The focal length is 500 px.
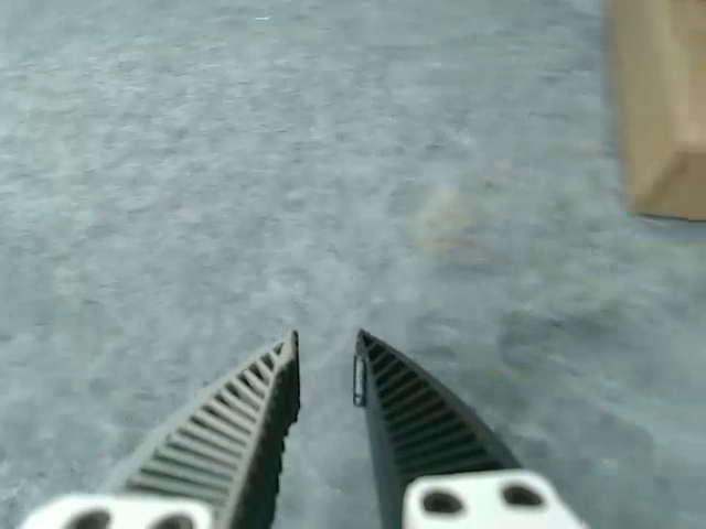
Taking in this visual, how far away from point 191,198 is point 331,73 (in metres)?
0.08

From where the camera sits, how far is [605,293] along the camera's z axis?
178 millimetres

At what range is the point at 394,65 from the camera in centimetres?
22.2

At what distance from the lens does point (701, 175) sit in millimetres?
173

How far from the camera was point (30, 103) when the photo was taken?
0.24m

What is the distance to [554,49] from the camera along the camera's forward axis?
0.22 meters

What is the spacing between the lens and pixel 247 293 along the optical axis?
0.622 feet

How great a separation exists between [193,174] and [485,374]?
142 millimetres

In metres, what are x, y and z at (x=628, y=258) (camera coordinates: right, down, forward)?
(0.101, -0.004, 0.183)

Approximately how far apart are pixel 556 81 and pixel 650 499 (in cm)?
16.7

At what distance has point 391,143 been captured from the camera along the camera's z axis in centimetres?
20.7

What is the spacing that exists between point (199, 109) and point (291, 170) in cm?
5.6

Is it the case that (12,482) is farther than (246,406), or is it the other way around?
(12,482)

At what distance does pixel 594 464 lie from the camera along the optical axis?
15.5 cm

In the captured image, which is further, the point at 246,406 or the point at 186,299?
the point at 186,299

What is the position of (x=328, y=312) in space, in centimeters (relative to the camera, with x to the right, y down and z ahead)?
(-0.8, 1.6, 18.5)

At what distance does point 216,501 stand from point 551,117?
7.79 inches

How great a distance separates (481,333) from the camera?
17.8cm

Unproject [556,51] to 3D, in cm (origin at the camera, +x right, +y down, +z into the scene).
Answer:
(9.2, -9.7, 22.4)

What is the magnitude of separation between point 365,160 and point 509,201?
60mm
